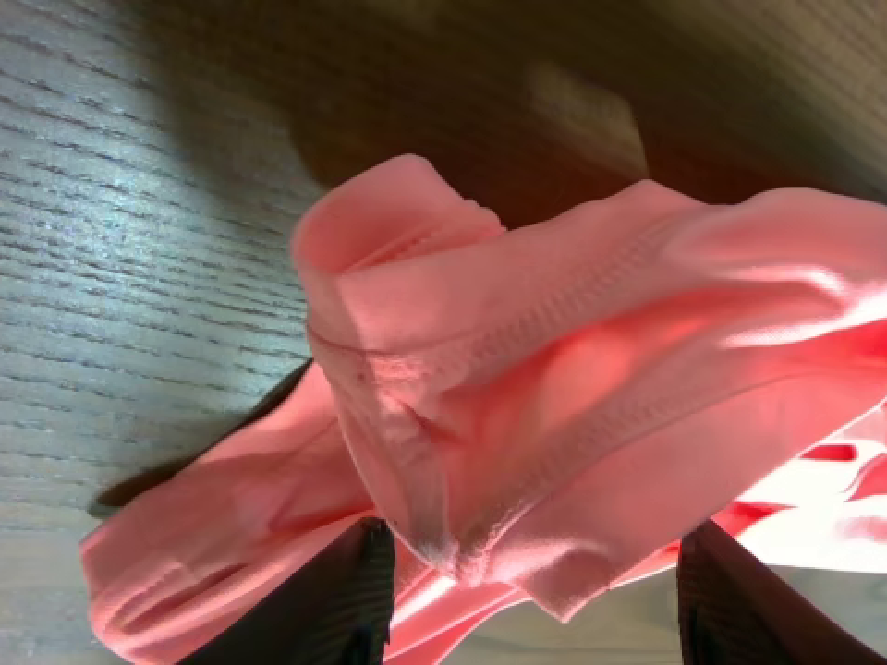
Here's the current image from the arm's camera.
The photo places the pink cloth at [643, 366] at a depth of 10.9cm.
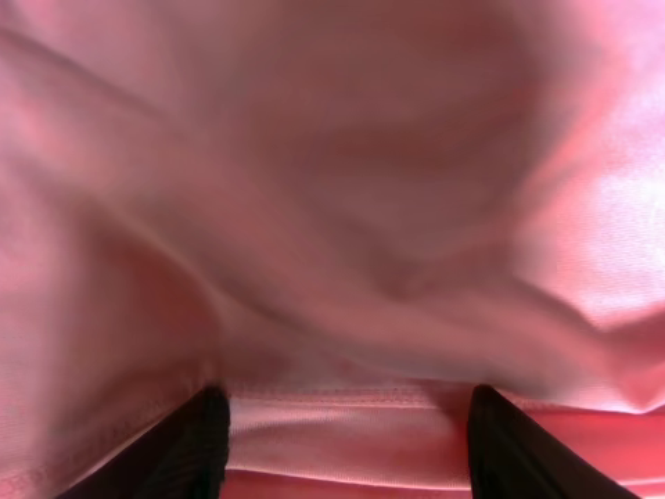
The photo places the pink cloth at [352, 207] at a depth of 8.7cm.
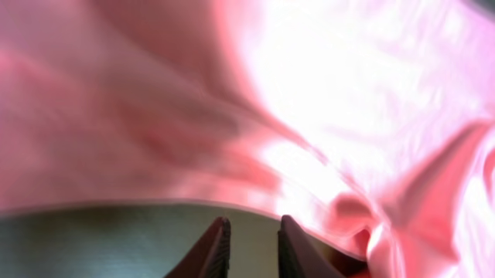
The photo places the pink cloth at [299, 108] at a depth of 17.1cm.
